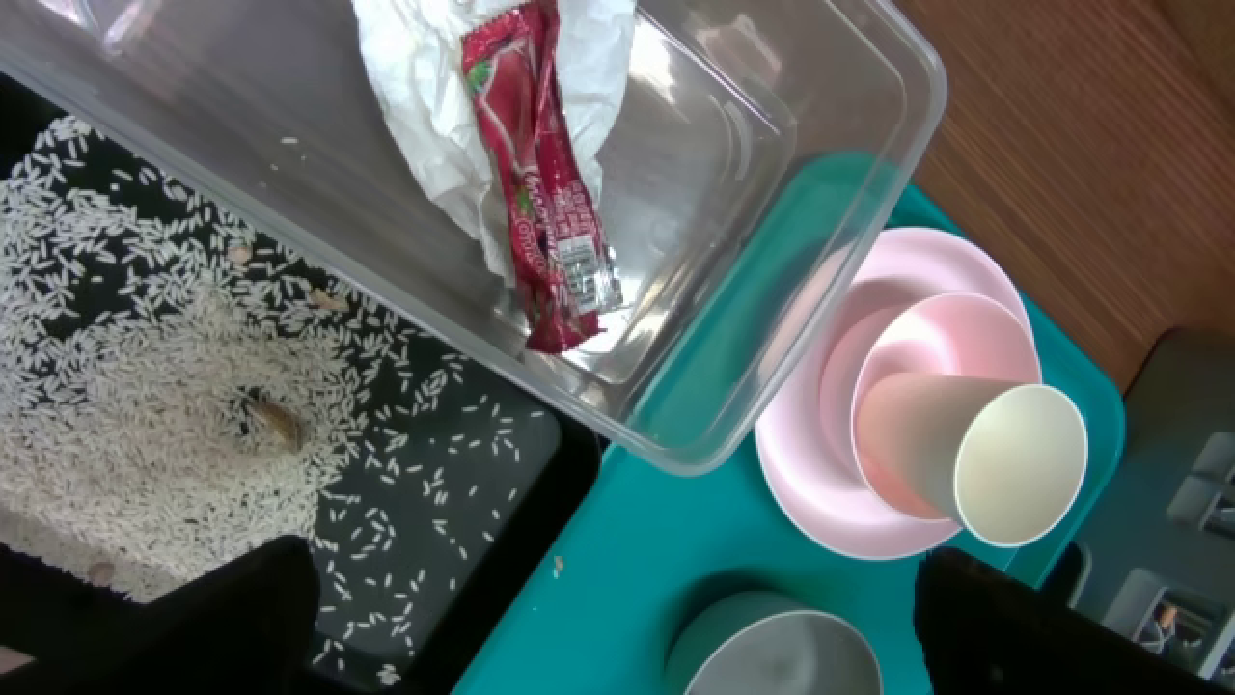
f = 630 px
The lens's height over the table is 30cm.
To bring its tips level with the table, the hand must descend 22cm.
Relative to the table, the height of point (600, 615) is 0cm.
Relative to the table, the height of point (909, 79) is 9cm.
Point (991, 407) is 9cm above the table.
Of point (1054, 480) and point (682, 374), point (682, 374) is lower.
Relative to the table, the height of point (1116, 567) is 4cm.
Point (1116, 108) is 0cm above the table.
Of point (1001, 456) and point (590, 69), point (1001, 456) is higher.
